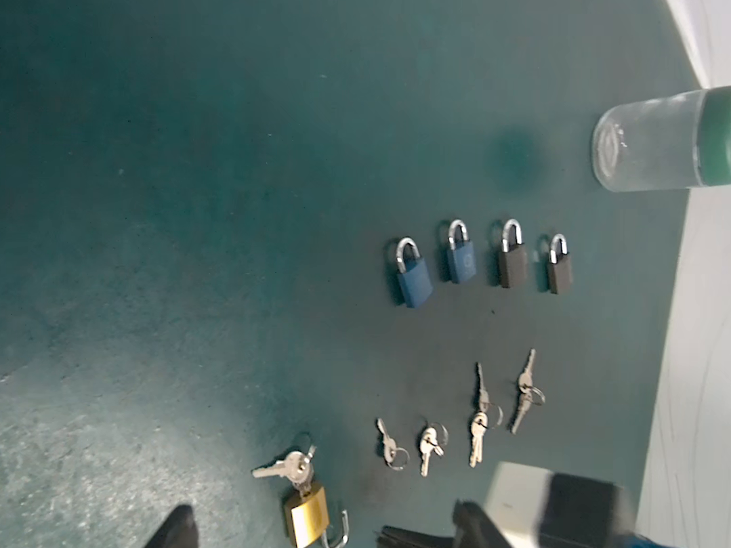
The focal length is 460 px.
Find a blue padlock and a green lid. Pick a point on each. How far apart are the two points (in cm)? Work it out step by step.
Blue padlock: at (414, 278), depth: about 30.0 cm
Green lid: at (726, 108), depth: about 38.7 cm
Difference in the image plane: about 31.3 cm
Depth difference = 38.7 - 30.0 = 8.7 cm
Straight-line distance = sqrt(difference in the image plane^2 + depth difference^2) = sqrt(31.3^2 + 8.7^2) = 32.5 cm
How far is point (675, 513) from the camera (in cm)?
65.8
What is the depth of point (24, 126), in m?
0.170
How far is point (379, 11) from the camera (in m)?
0.278
